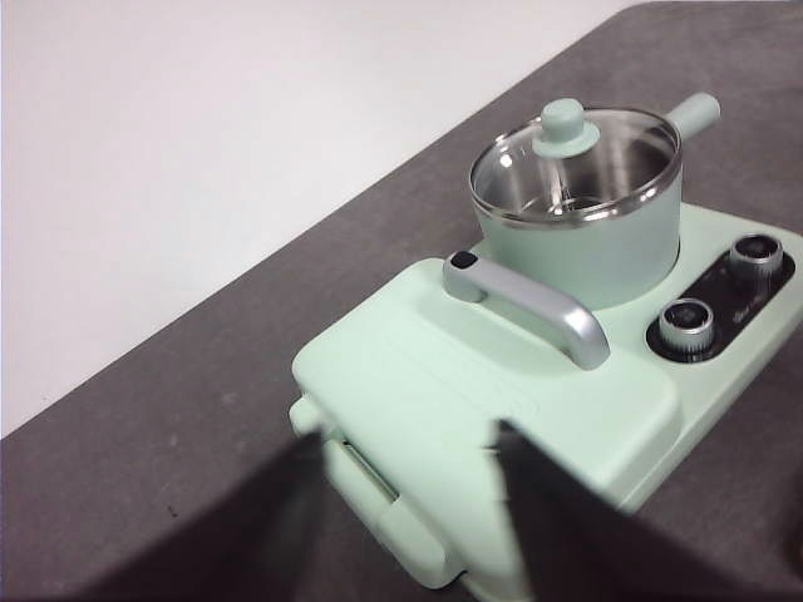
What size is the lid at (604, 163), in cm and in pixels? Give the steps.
True size: about 16.0 cm
Endpoints: (474, 163), (679, 163)
Size in pixels = 679 - 474 = 205 px
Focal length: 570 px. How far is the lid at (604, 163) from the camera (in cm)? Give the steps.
Distance = focal length * true size / size in pixels = 570 * 16.0 / 205 = 44.5 cm
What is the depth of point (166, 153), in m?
0.651
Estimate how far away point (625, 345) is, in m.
0.402
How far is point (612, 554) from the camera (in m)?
0.072
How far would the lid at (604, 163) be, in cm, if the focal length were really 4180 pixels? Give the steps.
Distance = focal length * true size / size in pixels = 4180 * 16.0 / 205 = 326.2 cm
